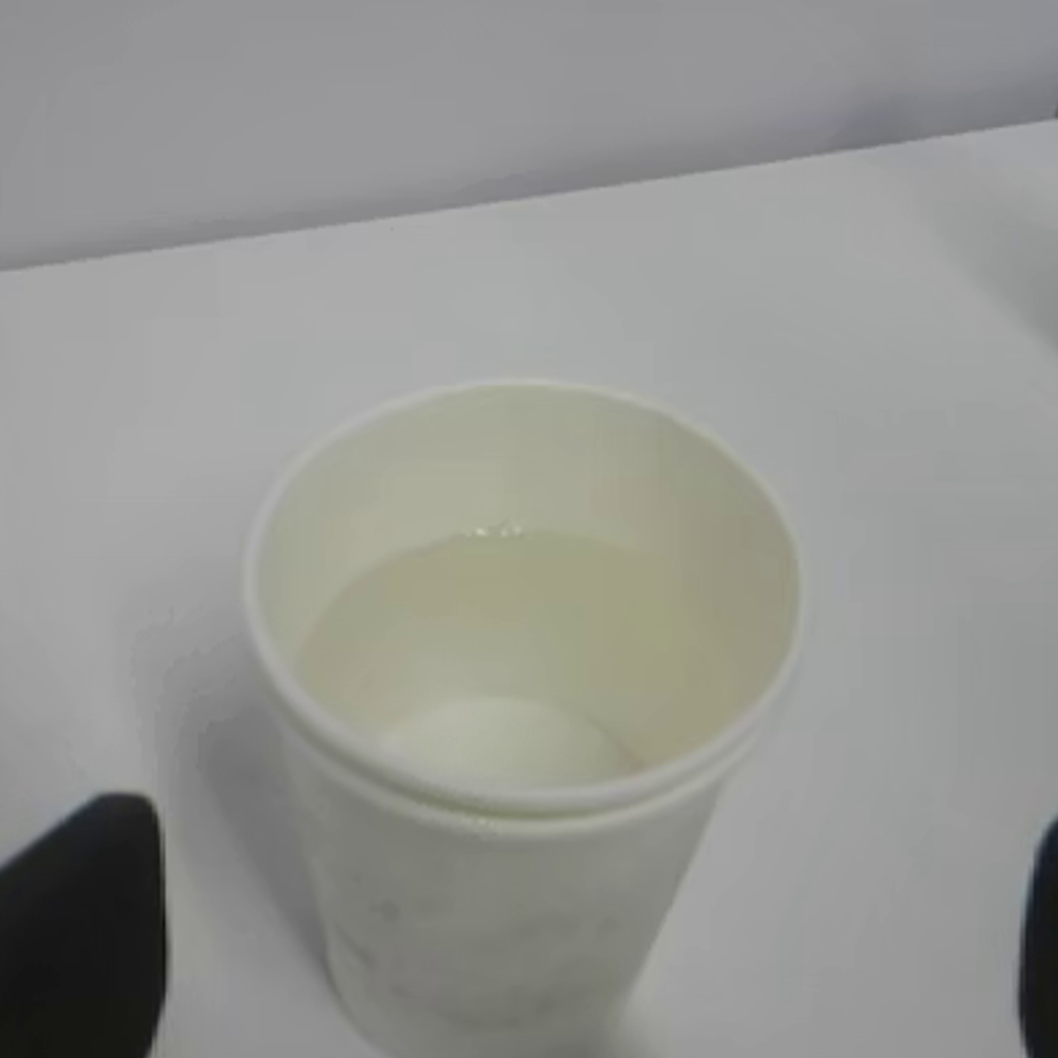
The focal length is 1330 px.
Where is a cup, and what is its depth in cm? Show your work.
Position in the image: (522, 592)
Opposite edges: (474, 385), (620, 1006)
Size in pixels = √((620 − 474)² + (1006 − 385)²) = 638 px
True size ≈ 9.4 cm
Distance from the camera = focal length × true size ÷ size in pixels = 1330 × 9.4 ÷ 638 = 19.6 cm
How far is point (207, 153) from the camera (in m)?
0.364
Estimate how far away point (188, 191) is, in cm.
36.8
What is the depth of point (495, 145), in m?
0.406
